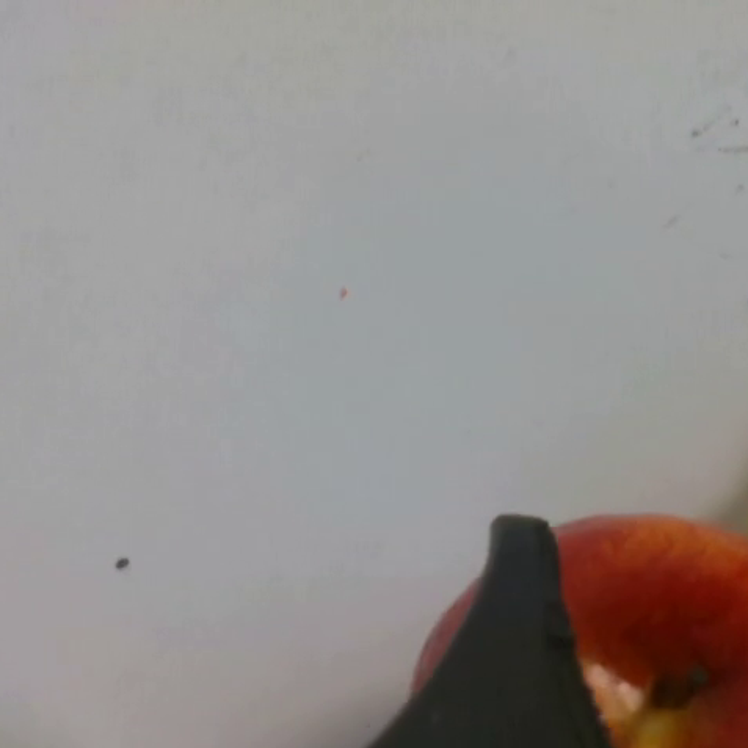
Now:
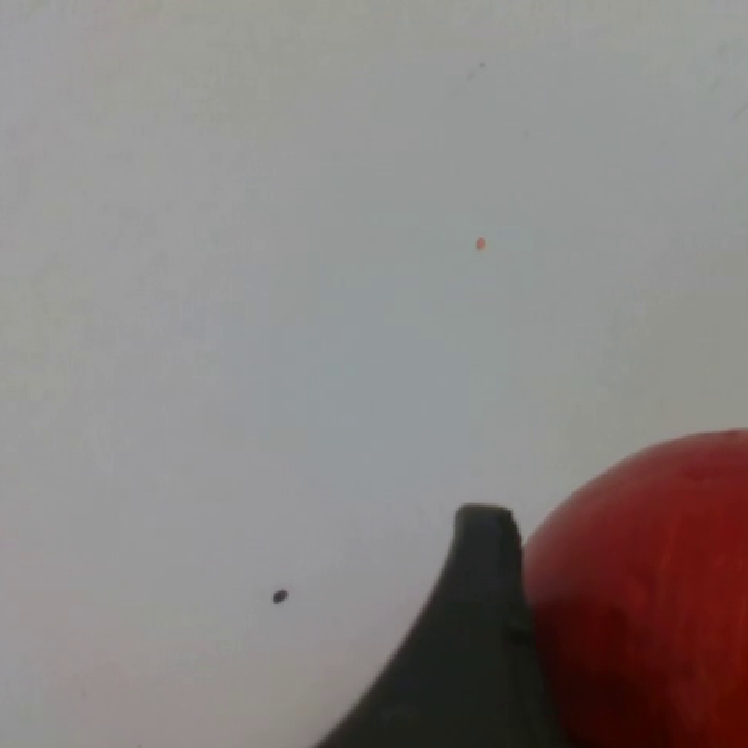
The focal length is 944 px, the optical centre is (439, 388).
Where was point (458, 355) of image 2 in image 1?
[310, 380]
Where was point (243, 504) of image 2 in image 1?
[106, 488]
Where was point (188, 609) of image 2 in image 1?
[44, 573]
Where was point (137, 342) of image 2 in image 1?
[34, 345]
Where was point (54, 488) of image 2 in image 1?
out of view
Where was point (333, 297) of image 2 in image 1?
[211, 323]
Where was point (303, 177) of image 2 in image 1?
[201, 222]
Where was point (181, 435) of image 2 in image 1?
[60, 426]
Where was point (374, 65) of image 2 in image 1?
[276, 135]
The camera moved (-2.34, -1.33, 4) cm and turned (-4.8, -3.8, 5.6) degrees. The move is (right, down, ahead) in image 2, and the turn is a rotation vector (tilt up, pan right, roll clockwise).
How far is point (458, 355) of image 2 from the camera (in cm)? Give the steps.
In image 1: (310, 380)
Lens distortion: small
Without the rotation = (310, 380) rotated by (4.8, 3.8, -5.6) degrees = (369, 311)
Disparity in x = 369 - 458 = -89 px
Pixels from centre = 369 - 439 = -70 px
Depth = (focal length * move right - pixels from centre * move ahead) / disparity = (944 * (-2.34) - (-70) * 4) / (-89) = (-2208.96 - (-280)) / (-89) = -1928.96 / (-89) = 21.7 cm
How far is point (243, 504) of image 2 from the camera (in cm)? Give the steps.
In image 1: (106, 488)
Lens distortion: small
Without the rotation = (106, 488) rotated by (4.8, 3.8, -5.6) degrees = (184, 436)
Disparity in y = 436 - 504 = -68 px
Pixels from centre = 436 - 388 = 48 px
Depth = (focal length * move down - pixels from centre * move ahead) / disparity = (944 * (-1.33) - 48 * 4) / (-68) = (-1255.52 - 192) / (-68) = -1447.52 / (-68) = 21.3 cm
